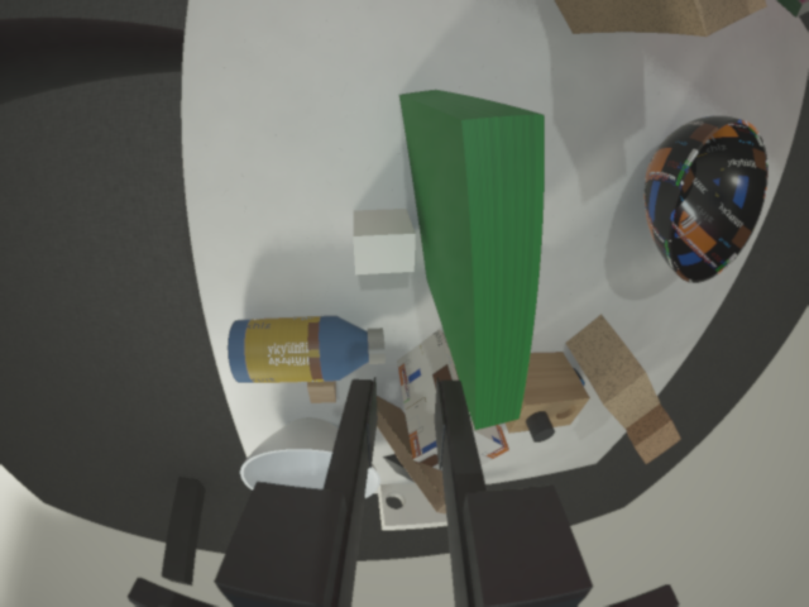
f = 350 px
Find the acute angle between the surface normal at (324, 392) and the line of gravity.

2°

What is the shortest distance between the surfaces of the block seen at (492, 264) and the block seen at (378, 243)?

0.7 cm

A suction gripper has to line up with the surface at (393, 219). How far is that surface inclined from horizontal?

90°

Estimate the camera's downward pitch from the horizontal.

53°

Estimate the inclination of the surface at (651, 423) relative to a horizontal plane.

70°

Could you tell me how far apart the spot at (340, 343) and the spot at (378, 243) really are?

8.8 cm

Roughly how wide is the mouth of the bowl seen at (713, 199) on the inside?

14.4 cm

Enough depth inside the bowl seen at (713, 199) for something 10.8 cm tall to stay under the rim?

No

